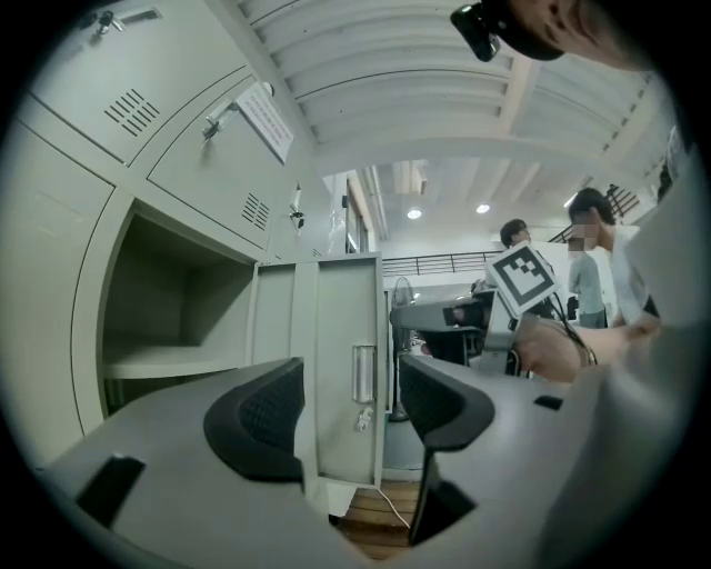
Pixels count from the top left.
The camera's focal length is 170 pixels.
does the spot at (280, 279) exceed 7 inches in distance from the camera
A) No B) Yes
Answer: B)
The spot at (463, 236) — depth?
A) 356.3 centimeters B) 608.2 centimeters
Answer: B)
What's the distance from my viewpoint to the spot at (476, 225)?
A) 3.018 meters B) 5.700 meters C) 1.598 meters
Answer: B)
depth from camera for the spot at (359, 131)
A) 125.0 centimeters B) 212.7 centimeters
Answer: A)
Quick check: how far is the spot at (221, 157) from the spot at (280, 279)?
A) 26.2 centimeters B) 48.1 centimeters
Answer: A)
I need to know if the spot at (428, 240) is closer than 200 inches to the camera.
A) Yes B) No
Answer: B)
